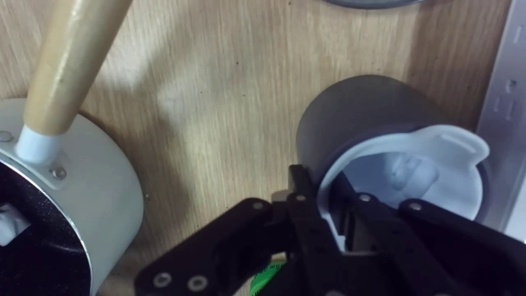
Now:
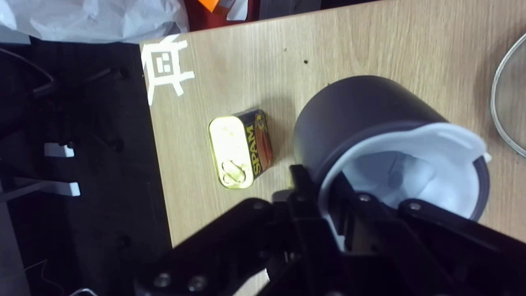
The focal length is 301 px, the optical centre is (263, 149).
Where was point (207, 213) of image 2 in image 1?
out of view
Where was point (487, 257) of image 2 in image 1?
on the gripper
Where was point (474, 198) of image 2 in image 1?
moved
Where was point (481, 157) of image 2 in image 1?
moved
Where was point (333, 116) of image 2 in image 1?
moved
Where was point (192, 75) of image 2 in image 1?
out of view
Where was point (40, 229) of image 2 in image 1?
out of view
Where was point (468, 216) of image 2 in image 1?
moved
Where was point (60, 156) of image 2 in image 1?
out of view
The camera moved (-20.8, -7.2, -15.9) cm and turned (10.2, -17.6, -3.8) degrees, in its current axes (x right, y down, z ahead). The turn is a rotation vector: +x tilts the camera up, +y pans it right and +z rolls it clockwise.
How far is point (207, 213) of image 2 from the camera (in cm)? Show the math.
Match in image 1: out of view, so can't triangulate
Depth ≈ 56.5 cm
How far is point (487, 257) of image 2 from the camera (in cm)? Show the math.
Match in image 1: it moves with the camera, so can't triangulate
Depth ≈ 9.7 cm
